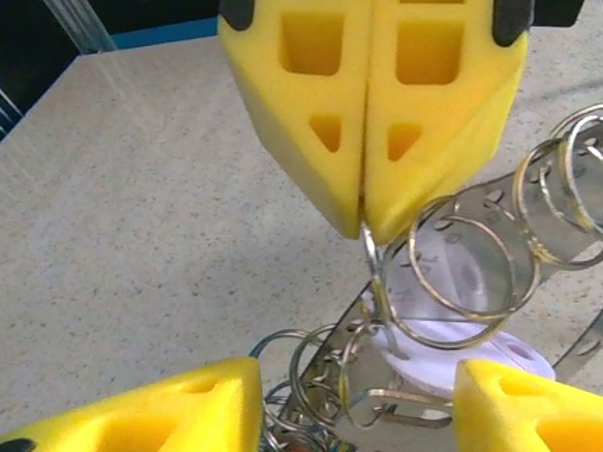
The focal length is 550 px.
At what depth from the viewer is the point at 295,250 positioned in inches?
16.81

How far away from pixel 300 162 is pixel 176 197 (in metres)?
0.444

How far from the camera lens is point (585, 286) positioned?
326 mm

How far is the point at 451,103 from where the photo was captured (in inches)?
3.18

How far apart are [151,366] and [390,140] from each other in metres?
0.357

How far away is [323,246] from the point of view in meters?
0.419

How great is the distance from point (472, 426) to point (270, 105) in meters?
0.058

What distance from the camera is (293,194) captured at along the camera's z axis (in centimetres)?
46.7

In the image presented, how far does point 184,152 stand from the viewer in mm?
561

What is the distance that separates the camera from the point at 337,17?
0.277 ft

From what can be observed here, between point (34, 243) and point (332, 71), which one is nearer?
point (332, 71)

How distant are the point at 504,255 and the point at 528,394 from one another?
2.5cm

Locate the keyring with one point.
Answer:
(374,272)

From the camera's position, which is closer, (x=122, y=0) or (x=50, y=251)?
(x=50, y=251)

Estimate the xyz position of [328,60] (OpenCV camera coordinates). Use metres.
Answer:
(0.005, -0.028, 0.092)

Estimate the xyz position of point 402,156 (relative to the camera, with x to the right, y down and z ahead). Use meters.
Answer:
(0.016, -0.011, 0.082)

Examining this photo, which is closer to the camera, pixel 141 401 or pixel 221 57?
pixel 141 401

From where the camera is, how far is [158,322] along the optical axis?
1.394 feet
